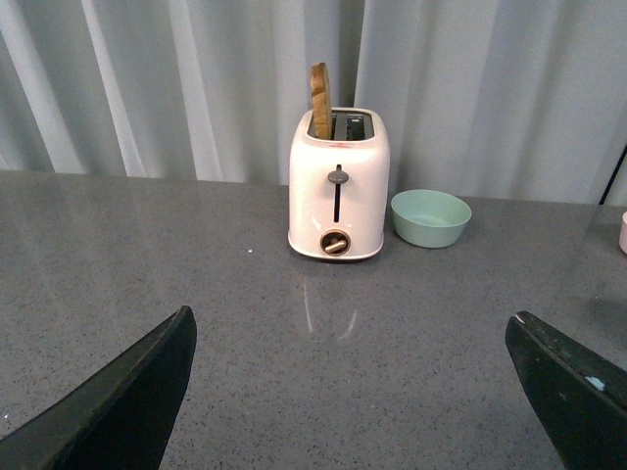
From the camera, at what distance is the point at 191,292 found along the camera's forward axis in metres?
0.49

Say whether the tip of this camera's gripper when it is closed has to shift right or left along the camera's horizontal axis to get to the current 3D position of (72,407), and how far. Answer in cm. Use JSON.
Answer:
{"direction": "left", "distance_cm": 4.9}

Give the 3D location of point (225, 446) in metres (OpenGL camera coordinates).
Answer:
(-0.072, -0.169, -0.319)

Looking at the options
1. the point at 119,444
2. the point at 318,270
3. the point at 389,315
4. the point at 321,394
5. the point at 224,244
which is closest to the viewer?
the point at 119,444

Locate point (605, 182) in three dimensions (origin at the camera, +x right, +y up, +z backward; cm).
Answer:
(53.6, 10.6, -70.8)

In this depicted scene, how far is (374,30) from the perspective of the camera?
23.50 inches

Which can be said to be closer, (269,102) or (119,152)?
(269,102)

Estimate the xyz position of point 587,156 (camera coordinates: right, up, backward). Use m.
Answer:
(0.477, 0.147, -0.674)

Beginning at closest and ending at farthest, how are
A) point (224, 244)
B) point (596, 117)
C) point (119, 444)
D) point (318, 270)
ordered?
point (119, 444) → point (318, 270) → point (224, 244) → point (596, 117)

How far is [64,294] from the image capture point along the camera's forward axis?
0.49m

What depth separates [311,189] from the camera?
0.48 m

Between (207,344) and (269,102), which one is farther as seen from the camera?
(269,102)

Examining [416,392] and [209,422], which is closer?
[209,422]

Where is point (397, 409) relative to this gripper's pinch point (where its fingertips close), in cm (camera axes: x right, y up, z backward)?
(6.7, -13.1, -24.8)

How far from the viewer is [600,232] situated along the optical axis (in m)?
0.64

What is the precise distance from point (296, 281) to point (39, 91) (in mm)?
613

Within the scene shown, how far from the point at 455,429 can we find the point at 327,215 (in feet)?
0.89

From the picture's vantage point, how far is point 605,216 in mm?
684

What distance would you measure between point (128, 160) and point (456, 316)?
67.6 cm

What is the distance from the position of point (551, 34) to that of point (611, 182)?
0.31 meters

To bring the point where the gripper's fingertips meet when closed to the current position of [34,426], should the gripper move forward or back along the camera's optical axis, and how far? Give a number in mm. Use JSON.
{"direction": "back", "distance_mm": 40}

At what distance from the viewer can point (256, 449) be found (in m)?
0.32

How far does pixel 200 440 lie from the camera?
0.32m

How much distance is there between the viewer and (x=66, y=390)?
36.4 centimetres

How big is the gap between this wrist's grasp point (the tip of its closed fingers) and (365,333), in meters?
0.34

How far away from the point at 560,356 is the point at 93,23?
0.77 m

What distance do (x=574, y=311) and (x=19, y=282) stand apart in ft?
2.30
